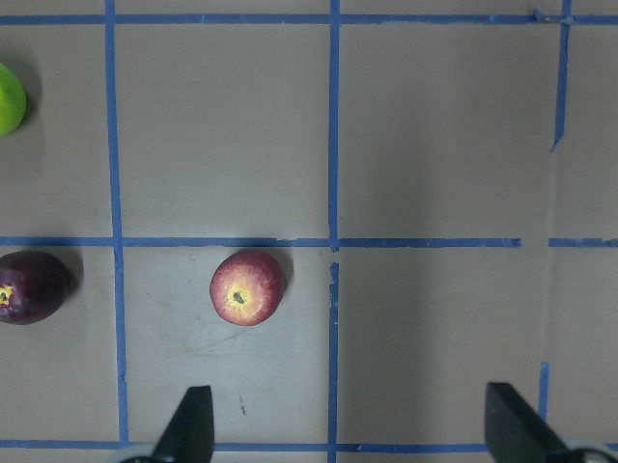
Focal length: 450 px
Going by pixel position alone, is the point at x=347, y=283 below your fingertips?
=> No.
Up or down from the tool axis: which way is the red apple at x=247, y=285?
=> Down.
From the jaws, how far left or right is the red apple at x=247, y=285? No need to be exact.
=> 78 mm left.
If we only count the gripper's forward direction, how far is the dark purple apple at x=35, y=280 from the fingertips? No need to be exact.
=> 282 mm.
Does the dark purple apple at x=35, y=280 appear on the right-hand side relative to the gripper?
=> No.
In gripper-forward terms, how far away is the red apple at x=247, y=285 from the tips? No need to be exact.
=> 280 mm.
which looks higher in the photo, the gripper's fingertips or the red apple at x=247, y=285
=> The red apple at x=247, y=285.
